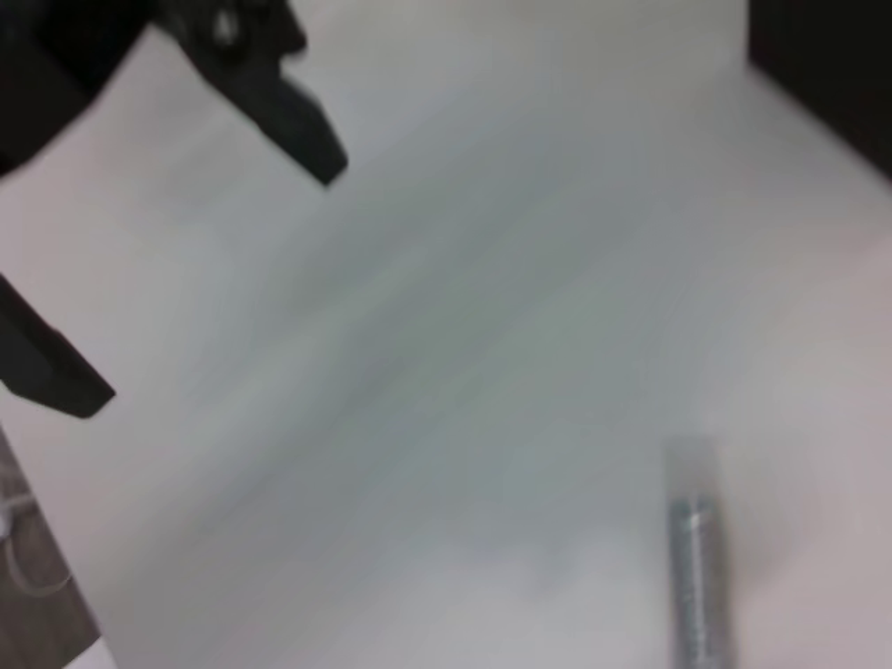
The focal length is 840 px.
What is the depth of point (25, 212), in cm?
34.5
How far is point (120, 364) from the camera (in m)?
0.31
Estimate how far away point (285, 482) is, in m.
0.28
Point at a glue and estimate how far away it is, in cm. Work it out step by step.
Position in the image: (693, 565)
Edge pixels: (669, 555), (727, 552)
Size in the image = sqrt((727 - 669)**2 + (555 - 552)**2) = 58 px
True size ~ 1.6 cm
Depth = focal length * true size / size in the image = 840 * 1.6 / 58 = 23.2 cm
